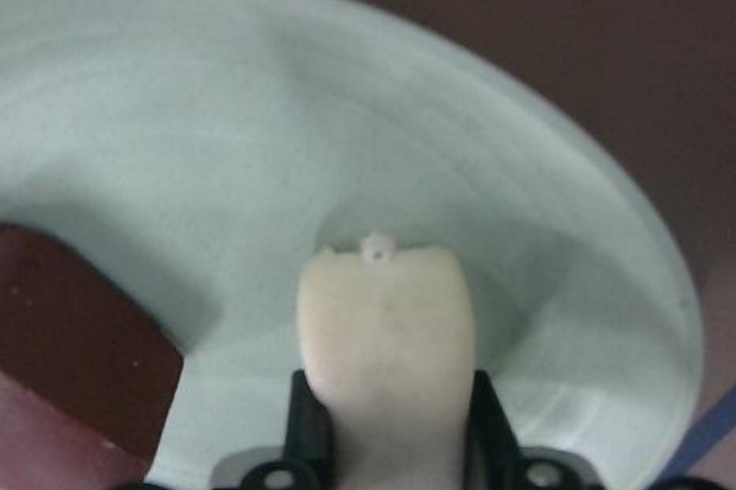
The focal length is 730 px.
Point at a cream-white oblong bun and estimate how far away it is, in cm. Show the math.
Position in the image: (383, 325)
Edges: (308, 379), (471, 379)
Size in the image = 471 − 308 = 163 px
True size ≈ 3.1 cm
Depth = focal length × true size / size in the image = 730 × 3.1 / 163 = 13.9 cm
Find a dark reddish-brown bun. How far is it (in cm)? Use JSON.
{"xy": [26, 349], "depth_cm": 14.2}
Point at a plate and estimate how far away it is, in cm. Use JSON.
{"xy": [218, 88], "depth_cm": 13.3}
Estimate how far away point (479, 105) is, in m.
0.12
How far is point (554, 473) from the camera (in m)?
0.11
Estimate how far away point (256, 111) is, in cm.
13.6
